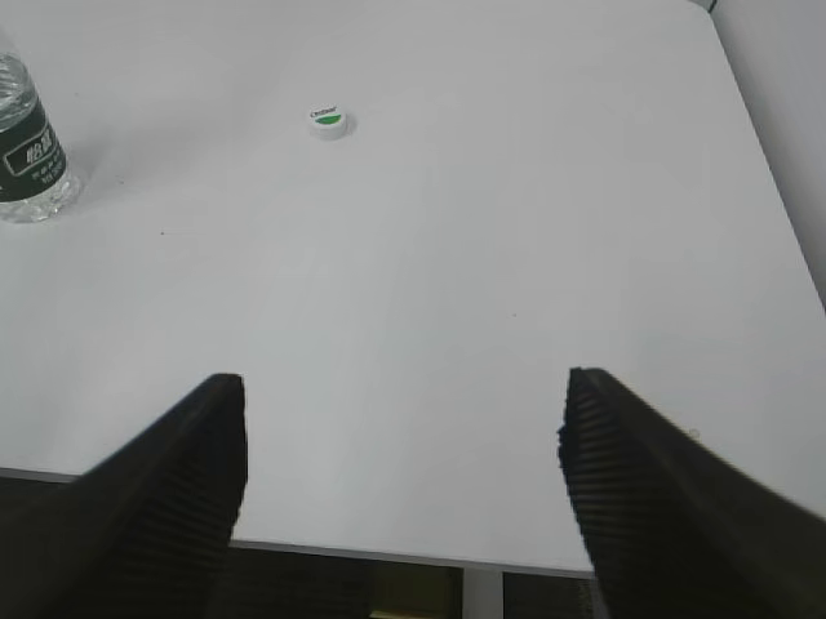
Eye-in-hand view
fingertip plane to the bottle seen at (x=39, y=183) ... 0.299 meters
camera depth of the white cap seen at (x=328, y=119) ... 0.497 meters
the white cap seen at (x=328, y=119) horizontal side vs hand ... left
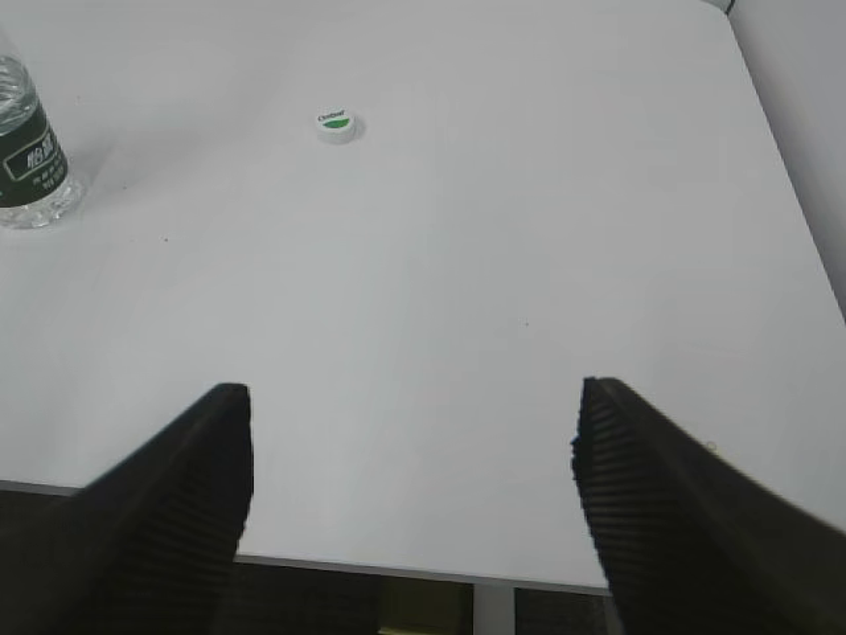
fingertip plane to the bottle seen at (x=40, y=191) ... 0.298 meters
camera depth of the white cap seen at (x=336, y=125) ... 0.496 meters
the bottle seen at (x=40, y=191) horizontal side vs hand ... left
